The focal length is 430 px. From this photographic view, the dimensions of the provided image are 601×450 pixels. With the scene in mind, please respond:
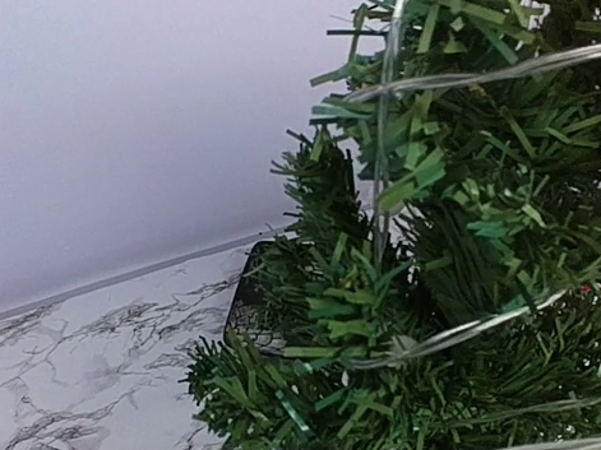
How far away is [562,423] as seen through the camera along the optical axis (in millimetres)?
109

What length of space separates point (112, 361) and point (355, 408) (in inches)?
16.76

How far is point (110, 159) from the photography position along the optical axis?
0.506 m

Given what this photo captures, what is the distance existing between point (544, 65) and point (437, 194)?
3.2 centimetres

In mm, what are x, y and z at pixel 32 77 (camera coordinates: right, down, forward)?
(-307, -170, 409)

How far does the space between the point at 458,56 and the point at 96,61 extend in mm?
483

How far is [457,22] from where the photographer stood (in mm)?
63

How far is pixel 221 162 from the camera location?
585 mm

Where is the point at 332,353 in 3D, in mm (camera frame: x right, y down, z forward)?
(7, 27, 88)

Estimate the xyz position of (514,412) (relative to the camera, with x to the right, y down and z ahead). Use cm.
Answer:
(6.6, 5.8, 11.4)

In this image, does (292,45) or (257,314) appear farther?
(292,45)

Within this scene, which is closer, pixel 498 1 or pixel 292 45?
pixel 498 1

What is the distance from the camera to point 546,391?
0.111 meters

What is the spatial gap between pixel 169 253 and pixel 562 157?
597 mm

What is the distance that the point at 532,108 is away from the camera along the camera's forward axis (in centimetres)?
6.8

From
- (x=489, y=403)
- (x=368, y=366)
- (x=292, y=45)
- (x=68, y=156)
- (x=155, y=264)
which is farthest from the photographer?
(x=155, y=264)

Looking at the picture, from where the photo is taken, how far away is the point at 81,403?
0.386 m

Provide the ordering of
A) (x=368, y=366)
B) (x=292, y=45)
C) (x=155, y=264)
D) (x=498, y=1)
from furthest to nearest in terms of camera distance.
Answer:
(x=155, y=264)
(x=292, y=45)
(x=368, y=366)
(x=498, y=1)

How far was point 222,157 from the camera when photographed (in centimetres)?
58.1

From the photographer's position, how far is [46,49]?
0.402 m

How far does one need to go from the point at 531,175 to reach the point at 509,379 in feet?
0.244

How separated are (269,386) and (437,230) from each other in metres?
0.051

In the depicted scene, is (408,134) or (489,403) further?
(489,403)
